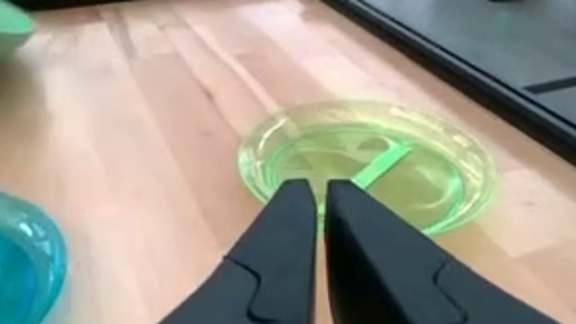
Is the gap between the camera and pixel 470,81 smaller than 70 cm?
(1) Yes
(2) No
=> 1
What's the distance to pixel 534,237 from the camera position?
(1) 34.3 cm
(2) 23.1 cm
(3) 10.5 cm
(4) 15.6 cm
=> 1
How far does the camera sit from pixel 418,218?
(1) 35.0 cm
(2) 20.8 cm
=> 1
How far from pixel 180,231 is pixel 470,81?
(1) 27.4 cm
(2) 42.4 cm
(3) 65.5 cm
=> 1
